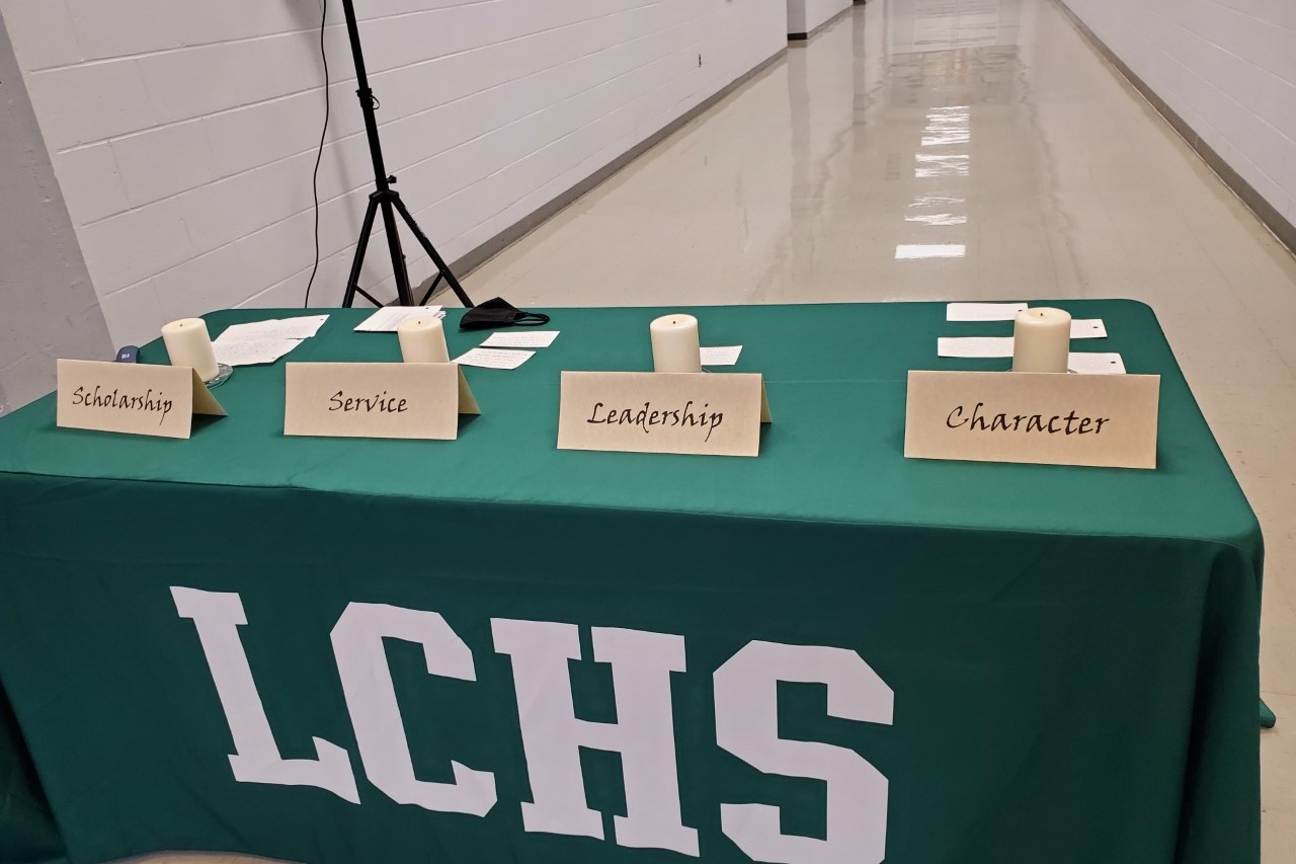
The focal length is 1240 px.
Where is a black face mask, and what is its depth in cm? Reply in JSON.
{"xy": [499, 317], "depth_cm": 183.7}
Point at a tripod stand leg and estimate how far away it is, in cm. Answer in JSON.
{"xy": [360, 253], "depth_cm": 299.5}
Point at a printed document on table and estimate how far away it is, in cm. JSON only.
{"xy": [275, 328], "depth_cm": 192.7}
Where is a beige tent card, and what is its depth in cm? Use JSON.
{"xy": [1035, 418], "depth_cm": 130.3}
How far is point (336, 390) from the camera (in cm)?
151.0
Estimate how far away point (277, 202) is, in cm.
298.9
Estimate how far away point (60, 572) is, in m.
1.544
